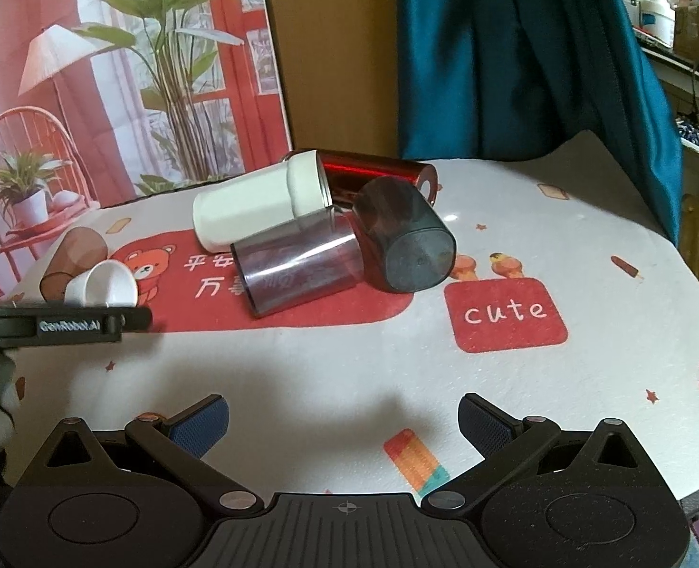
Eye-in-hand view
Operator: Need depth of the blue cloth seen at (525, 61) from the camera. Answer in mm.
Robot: 354 mm
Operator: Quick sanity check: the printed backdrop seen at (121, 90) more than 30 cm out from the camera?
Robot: yes
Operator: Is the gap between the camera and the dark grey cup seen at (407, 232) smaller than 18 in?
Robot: yes
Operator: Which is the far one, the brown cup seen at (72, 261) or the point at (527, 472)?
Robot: the brown cup seen at (72, 261)
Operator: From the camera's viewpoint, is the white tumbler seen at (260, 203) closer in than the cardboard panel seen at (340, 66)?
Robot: yes
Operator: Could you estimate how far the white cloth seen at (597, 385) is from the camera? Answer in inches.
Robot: 7.6 in
